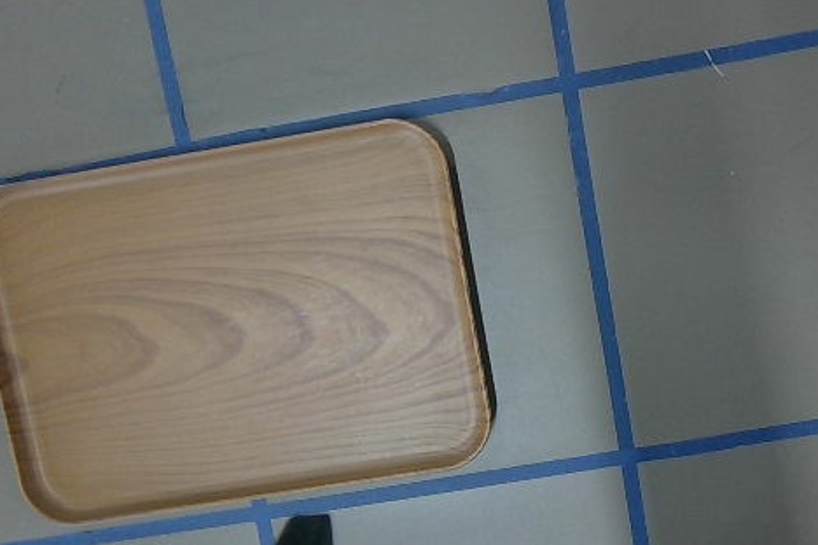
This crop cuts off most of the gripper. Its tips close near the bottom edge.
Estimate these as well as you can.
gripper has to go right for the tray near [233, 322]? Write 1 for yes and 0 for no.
0
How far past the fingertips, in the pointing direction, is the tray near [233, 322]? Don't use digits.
Thirty-five centimetres
